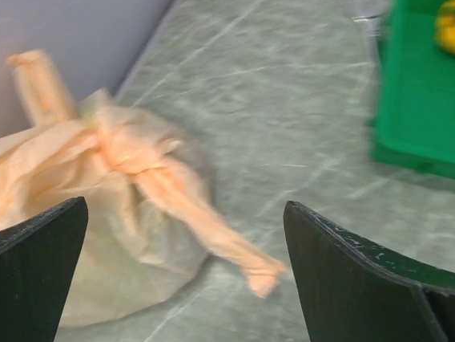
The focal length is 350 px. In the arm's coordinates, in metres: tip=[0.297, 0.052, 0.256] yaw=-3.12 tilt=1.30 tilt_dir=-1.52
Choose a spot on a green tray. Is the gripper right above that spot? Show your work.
Green tray: at (452, 140)
Going straight down, the gripper lands at: (212, 271)
Error right in the image ≈ 0.272 m
Error up in the image ≈ 0.138 m
Image right, in the arm's axes = (cos(yaw), sin(yaw)) = (cos(-3.12), sin(-3.12)) = (-1.000, -0.022)
Image up, in the arm's axes = (-sin(yaw), cos(yaw)) = (0.022, -1.000)
Move = error right × image right + error up × image up = 0.272 × (-1.000, -0.022) + 0.138 × (0.022, -1.000) = (-0.269, -0.144) m
Target = tip + move = (0.297, 0.052) + (-0.269, -0.144) = (0.028, -0.092) m
Distance to move = √((-0.269)² + (-0.144)²) = 0.305 m
Lined up (within 0.02 m)? 0.305 ≥ 0.02, so no
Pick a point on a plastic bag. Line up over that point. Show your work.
Plastic bag: at (101, 188)
Going straight down, the gripper lands at: (212, 271)
Error right in the image ≈ -0.087 m
Error up in the image ≈ 0.054 m
Image right, in the arm's axes = (cos(yaw), sin(yaw)) = (cos(-3.12), sin(-3.12)) = (-1.000, -0.022)
Image up, in the arm's axes = (-sin(yaw), cos(yaw)) = (0.022, -1.000)
Move = error right × image right + error up × image up = -0.087 × (-1.000, -0.022) + 0.054 × (0.022, -1.000) = (0.088, -0.052) m
Target = tip + move = (0.297, 0.052) + (0.088, -0.052) = (0.385, 0.000) m
Distance to move = √(0.088² + (-0.052)²) = 0.102 m
Already lined up (within 0.02 m)? 0.102 ≥ 0.02, so no
